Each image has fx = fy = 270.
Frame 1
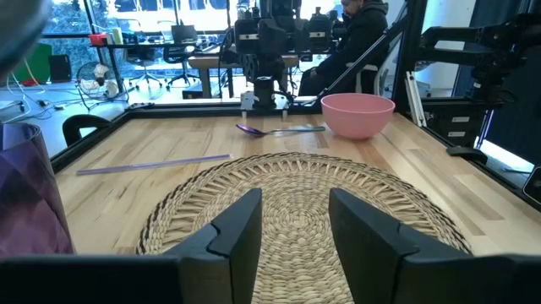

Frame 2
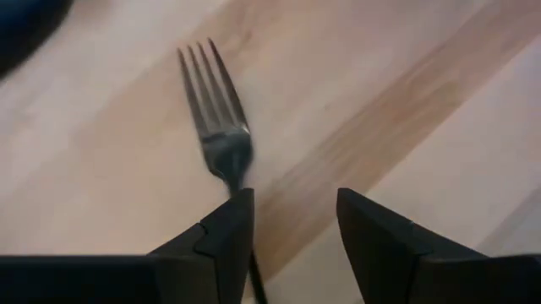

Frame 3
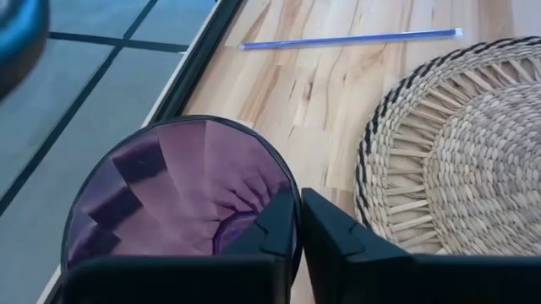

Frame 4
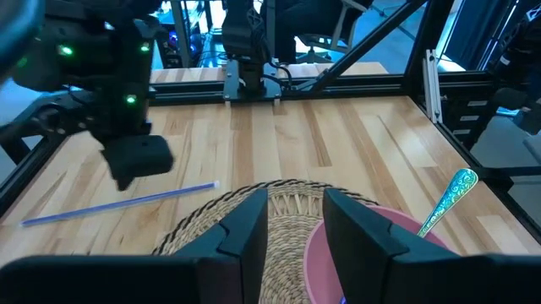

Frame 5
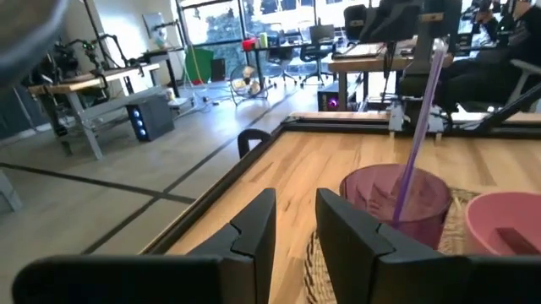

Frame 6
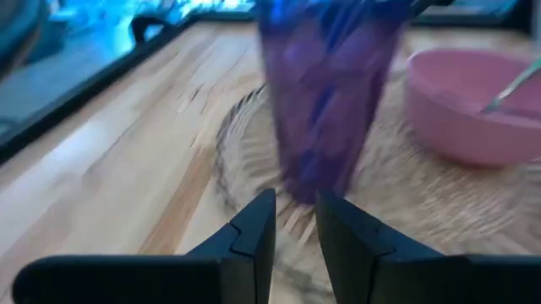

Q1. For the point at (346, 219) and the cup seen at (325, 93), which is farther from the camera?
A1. The cup seen at (325, 93).

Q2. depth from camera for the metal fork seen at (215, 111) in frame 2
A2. 147 mm.

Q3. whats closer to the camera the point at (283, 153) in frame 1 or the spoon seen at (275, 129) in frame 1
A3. The point at (283, 153) in frame 1.

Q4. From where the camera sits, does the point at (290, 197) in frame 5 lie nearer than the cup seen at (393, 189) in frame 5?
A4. No.

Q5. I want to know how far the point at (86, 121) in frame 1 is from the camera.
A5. 630 mm.

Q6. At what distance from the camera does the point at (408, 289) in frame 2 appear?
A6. 61 mm.

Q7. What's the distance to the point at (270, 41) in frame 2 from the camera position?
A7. 155 mm.

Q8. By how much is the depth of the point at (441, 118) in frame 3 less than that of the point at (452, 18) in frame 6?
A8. 340 mm.

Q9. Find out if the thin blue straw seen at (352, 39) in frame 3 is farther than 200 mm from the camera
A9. Yes.

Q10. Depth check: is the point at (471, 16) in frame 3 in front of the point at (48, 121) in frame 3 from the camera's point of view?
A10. Yes.

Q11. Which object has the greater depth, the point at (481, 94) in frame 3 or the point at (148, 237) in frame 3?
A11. The point at (481, 94) in frame 3.

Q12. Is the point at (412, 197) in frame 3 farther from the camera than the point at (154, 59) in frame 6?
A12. No.

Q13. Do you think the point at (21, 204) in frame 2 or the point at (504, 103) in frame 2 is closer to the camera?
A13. The point at (504, 103) in frame 2.

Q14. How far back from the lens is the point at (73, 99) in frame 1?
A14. 4171 mm.

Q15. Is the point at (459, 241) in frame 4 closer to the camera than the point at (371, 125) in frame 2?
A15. No.

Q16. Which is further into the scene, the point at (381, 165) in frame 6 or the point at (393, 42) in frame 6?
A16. The point at (381, 165) in frame 6.

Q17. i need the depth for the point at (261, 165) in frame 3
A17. 122 mm.

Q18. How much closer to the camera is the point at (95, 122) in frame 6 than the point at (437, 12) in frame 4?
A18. 162 mm.

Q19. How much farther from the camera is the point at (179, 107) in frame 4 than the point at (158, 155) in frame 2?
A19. 465 mm.

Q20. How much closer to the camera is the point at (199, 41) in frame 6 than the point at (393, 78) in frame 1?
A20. 157 mm.

